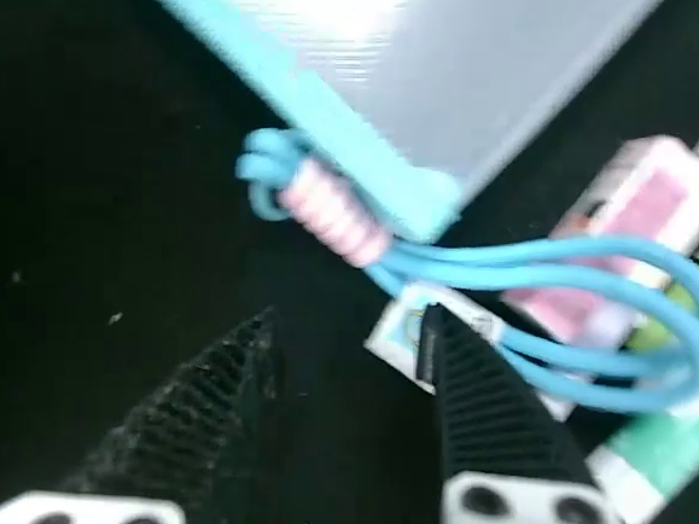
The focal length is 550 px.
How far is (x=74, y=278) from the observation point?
149 millimetres

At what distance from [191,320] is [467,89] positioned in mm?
100

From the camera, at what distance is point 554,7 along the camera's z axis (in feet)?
0.500

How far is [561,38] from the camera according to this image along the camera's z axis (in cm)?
15.4

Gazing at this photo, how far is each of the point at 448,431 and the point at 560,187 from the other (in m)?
0.095

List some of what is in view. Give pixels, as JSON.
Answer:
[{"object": "blue cord", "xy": [553, 263]}]

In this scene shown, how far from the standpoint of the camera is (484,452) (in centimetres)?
8.9

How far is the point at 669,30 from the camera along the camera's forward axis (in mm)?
158

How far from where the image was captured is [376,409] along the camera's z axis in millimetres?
161

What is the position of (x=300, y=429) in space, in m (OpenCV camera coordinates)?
(-0.014, 0.049, 0.159)

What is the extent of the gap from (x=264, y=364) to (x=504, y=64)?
0.340ft

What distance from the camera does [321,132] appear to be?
5.00 inches

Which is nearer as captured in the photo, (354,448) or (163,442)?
(163,442)

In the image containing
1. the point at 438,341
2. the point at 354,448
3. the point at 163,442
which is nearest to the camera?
the point at 163,442

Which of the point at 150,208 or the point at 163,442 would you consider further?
the point at 150,208

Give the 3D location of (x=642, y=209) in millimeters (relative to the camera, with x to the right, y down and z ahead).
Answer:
(78, -14, 149)

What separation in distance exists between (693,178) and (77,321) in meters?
0.172

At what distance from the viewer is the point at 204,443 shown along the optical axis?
9.1 centimetres
